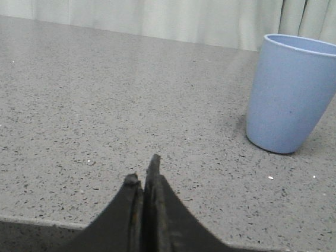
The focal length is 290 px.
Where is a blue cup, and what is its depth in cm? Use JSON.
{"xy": [291, 91], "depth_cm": 25.9}
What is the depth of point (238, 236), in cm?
19.5
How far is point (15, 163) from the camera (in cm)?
23.3
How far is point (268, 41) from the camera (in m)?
0.26
